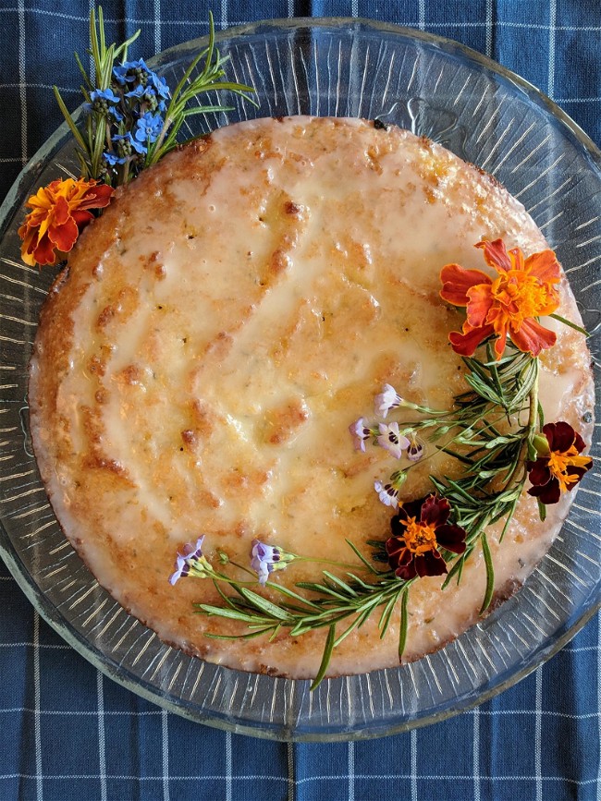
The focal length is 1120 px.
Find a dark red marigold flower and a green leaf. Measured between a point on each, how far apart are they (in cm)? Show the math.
Dark red marigold flower: at (423, 538), depth ≈ 45.2 cm
Green leaf: at (488, 575), depth ≈ 45.0 cm
Offset in the image plane ≈ 3.0 cm
Depth offset = 45.2 - 45.0 = 0.2 cm
Straight-line distance = √(offset in the image plane² + depth offset²) = √(3.0² + 0.2²) = 3.0 cm
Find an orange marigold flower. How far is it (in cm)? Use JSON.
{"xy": [504, 299], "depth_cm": 44.2}
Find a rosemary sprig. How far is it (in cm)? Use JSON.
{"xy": [470, 502], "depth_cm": 46.2}
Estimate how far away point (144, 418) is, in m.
0.47
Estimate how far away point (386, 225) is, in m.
0.47
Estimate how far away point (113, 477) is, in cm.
47.1
